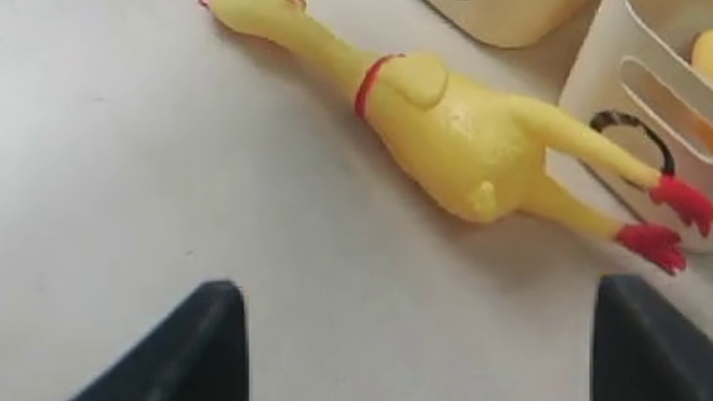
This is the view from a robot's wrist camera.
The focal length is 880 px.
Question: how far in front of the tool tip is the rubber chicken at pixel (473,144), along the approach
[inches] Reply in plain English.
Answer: 14.7 inches in the pointing direction.

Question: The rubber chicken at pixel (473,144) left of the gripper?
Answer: no

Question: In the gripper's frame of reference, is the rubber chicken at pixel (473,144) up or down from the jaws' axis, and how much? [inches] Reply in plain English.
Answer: You'd move 5.1 inches down.

